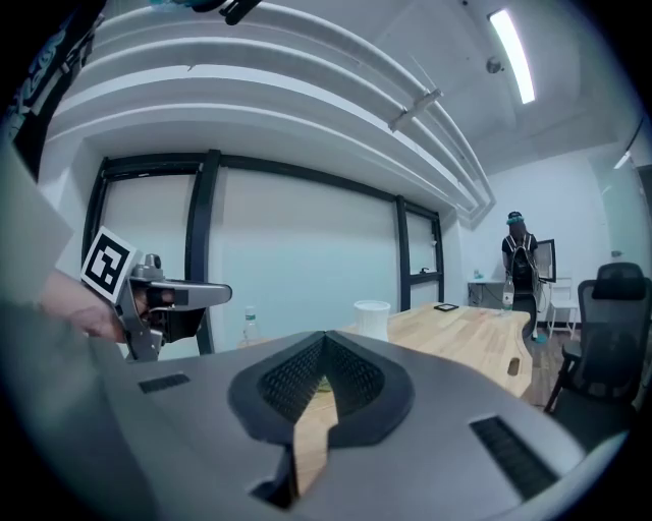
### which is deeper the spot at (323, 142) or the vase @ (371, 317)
The spot at (323, 142)

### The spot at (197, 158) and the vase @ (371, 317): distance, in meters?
1.266 meters

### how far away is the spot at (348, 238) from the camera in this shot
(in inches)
50.1 inches

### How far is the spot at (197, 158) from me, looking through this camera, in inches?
28.0 inches

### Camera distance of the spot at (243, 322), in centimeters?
87.3 centimeters

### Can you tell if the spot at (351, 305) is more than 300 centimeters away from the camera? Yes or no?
No

